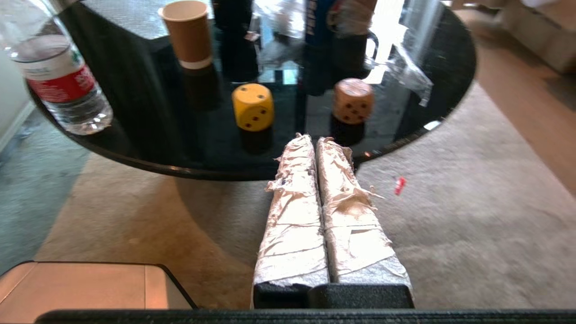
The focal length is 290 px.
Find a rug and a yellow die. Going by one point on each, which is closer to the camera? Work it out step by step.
Rug: pixel (479, 221), depth ≈ 80.8 cm
Yellow die: pixel (253, 101), depth ≈ 38.4 cm
Depths: 38.4 < 80.8
Answer: yellow die
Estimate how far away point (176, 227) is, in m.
0.79
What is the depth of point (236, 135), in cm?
41.8
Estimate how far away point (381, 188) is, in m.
0.87
